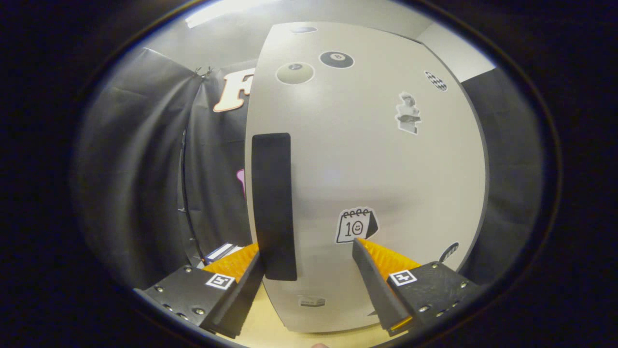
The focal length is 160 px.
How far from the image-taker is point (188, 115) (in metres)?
0.587

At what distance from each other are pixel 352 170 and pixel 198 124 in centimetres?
83.6

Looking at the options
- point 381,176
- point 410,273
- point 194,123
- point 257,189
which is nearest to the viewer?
point 410,273

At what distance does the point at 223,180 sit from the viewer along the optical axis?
0.621 metres

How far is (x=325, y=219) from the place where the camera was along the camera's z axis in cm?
14.1

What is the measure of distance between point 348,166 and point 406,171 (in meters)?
0.066

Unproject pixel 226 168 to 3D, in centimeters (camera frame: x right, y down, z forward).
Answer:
(-37.8, -5.9, 61.9)

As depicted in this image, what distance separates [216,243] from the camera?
24.71 inches

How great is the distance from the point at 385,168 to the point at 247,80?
2.665 feet

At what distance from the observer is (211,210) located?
2.049 ft

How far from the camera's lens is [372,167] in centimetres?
14.4

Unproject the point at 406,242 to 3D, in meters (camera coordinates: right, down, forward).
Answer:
(0.108, 0.082, 0.146)

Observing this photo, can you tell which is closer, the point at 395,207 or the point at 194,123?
the point at 395,207

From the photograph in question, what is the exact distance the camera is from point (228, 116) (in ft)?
1.986

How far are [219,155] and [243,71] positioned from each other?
0.541 m

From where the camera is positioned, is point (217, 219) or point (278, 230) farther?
point (217, 219)

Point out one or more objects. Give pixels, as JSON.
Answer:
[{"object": "counter", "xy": [271, 329]}, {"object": "calendar sticker", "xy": [356, 225]}]

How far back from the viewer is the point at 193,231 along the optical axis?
0.608m
